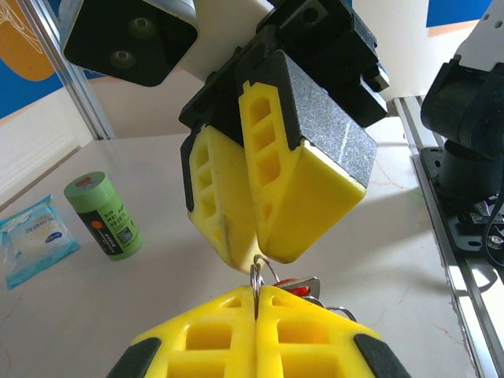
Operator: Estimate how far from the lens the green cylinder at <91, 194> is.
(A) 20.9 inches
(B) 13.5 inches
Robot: (B)
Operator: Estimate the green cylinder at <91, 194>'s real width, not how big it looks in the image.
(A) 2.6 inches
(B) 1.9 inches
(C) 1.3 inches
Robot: (B)
